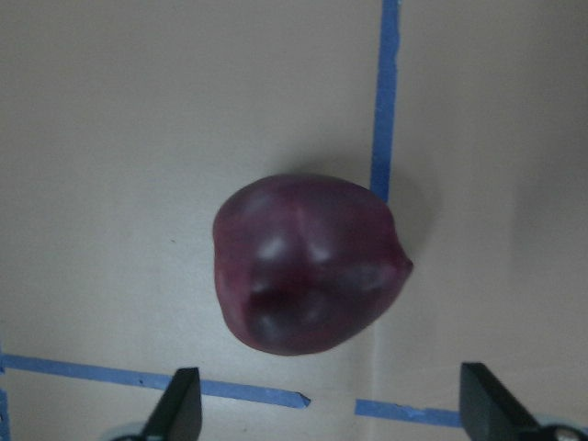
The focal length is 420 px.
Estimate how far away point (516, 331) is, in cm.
21.8
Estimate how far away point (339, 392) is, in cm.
23.9
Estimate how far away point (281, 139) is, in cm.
22.3
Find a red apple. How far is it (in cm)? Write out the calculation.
Pixel: (310, 261)
Edges: (217, 296), (393, 223)
Size in pixels = sqrt((393 - 217)^2 + (296 - 223)^2) = 191 px
Real size: about 8.1 cm
Distance from the camera = focal length * real size / size in pixels = 420 * 8.1 / 191 = 17.8 cm
